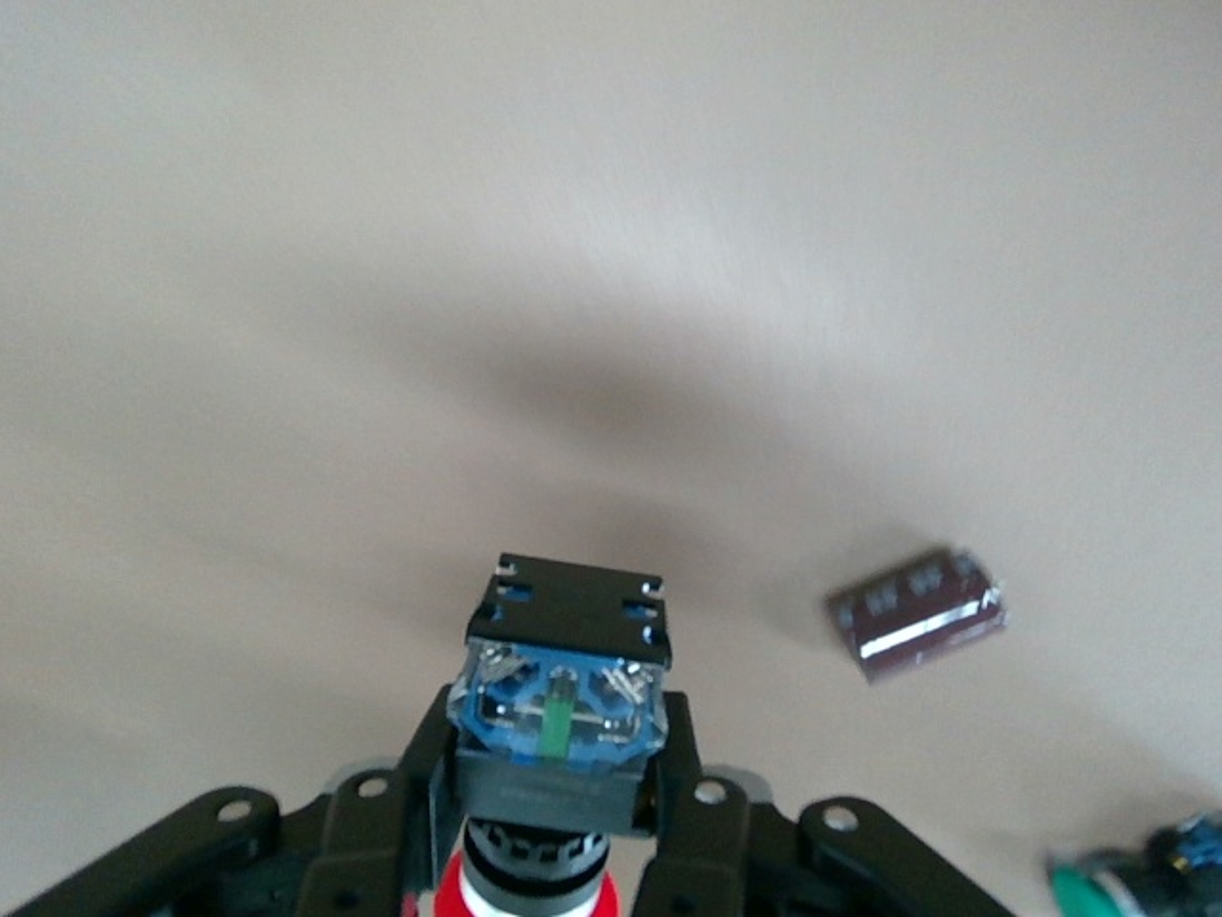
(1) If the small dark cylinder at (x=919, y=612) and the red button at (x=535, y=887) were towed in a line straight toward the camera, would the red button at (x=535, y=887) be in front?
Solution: Yes
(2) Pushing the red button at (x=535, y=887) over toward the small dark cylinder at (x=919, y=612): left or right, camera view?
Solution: Right
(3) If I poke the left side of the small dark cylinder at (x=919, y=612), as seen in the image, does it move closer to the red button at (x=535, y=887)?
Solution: No
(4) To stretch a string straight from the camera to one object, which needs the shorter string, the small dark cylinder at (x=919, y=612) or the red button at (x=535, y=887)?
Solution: The red button
